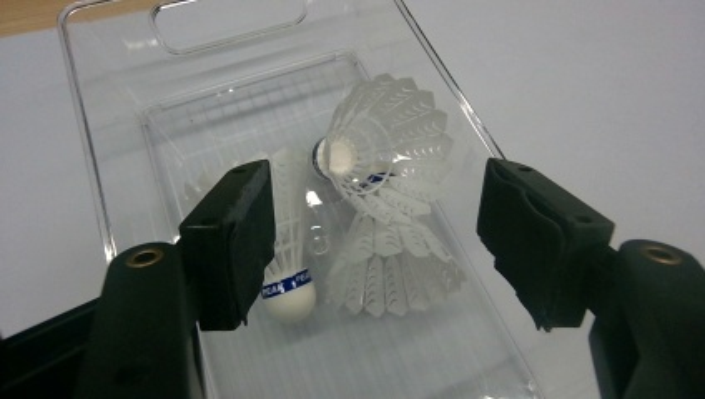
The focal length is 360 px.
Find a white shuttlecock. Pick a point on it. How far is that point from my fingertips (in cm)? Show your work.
Where the fingertips would meet: pixel (368, 183), depth ≈ 10.8 cm
White shuttlecock: pixel (379, 153), depth ≈ 18.2 cm
Ahead = object depth - fingertip depth = 18.2 - 10.8 = 7.4 cm
Right of the fingertips ≈ 0.9 cm
Down from the fingertips ≈ -1.8 cm
Total distance = √(ahead² + right² + down²) = √(7.4² + 0.9² + (-1.8)²) = 7.7 cm
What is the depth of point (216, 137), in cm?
23.1
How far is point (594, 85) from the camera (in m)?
0.28
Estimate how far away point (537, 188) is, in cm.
8.7
